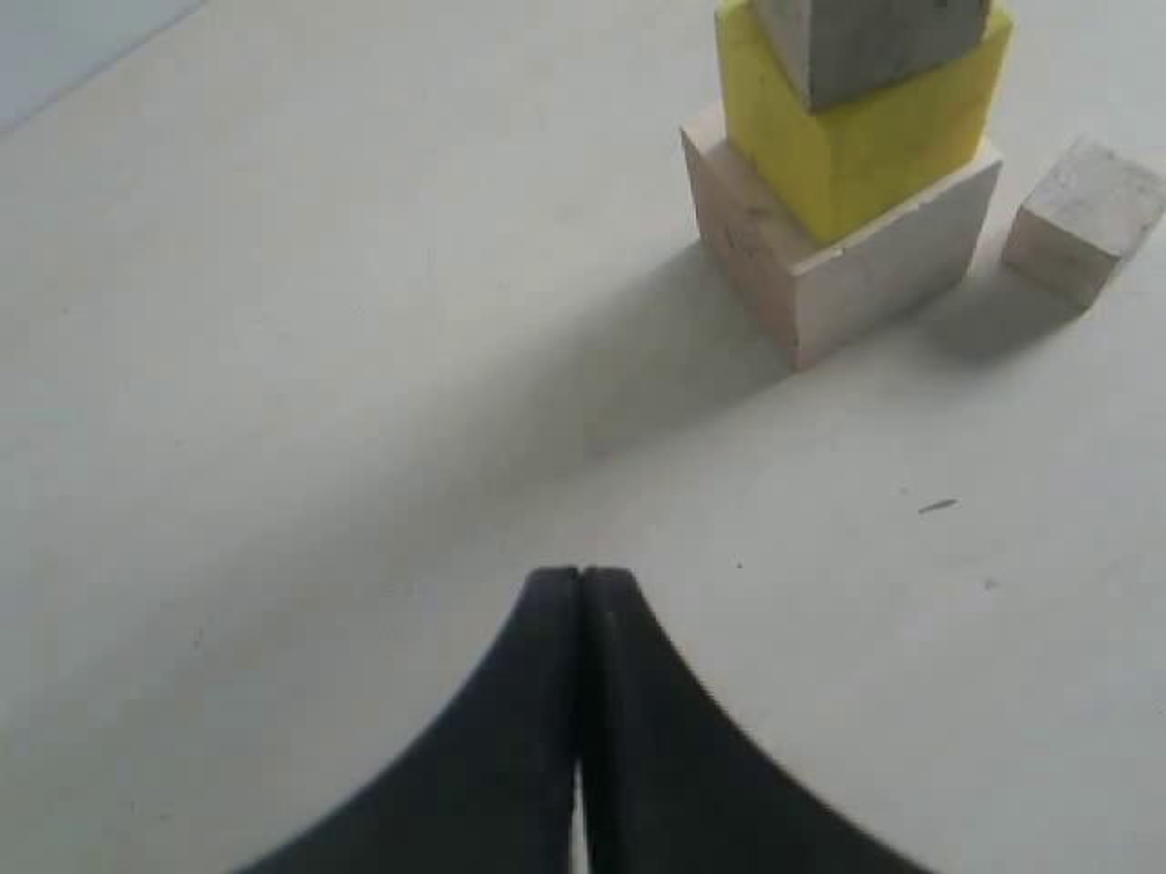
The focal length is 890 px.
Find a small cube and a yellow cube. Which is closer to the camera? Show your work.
Small cube: at (1099, 204), depth ~ 32.8 cm
Yellow cube: at (844, 164), depth ~ 26.6 cm
Compare the depths: 26.6 < 32.8
Answer: yellow cube
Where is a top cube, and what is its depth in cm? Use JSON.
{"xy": [840, 50], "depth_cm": 23.4}
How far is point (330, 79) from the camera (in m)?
0.499
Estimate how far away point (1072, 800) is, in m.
0.296
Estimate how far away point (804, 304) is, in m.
0.320
